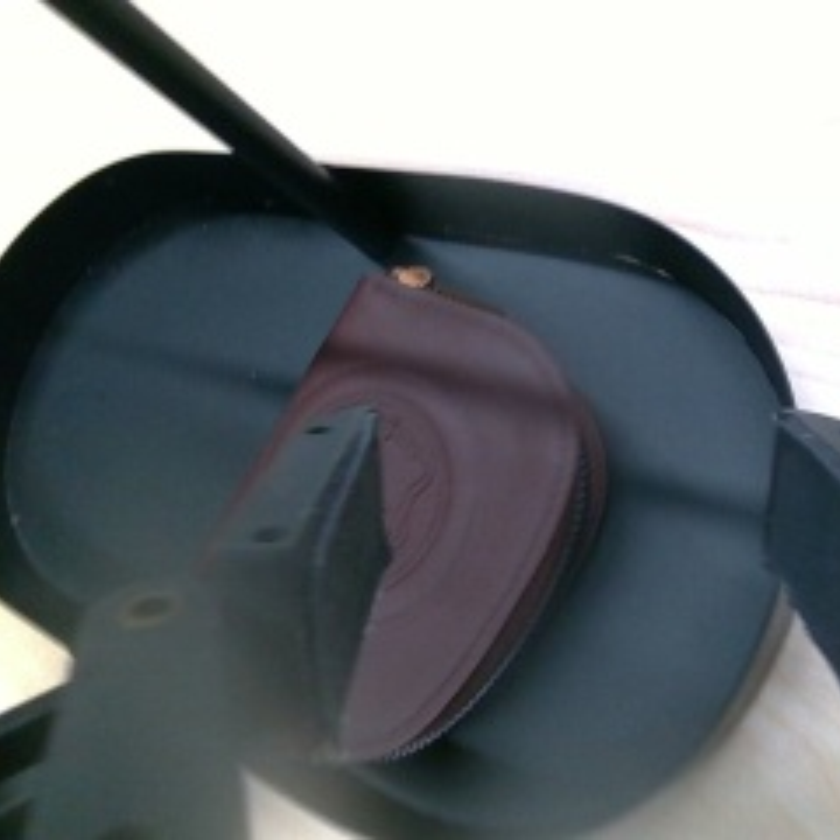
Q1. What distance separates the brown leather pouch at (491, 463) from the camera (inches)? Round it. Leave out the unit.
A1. 7

